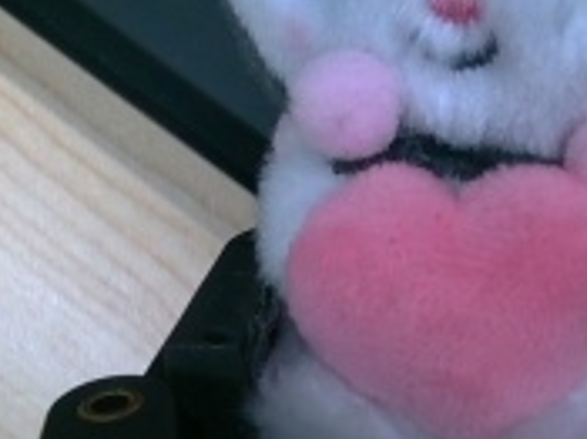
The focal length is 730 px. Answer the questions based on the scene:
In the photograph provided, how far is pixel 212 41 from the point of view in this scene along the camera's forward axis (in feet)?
0.557

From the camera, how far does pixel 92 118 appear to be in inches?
6.87

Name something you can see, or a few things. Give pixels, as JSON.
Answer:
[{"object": "small white plush toy", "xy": [477, 222]}]

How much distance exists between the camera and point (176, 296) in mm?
169

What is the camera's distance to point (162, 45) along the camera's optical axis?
6.76 inches

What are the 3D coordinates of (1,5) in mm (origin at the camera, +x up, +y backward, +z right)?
(45, -165, -60)

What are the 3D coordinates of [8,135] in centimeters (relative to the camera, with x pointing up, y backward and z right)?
(1.9, -17.7, -6.4)

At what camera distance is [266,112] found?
16.7 cm

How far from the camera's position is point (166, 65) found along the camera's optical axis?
0.562 ft

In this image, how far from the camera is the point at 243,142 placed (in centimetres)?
16.6

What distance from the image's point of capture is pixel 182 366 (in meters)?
0.074
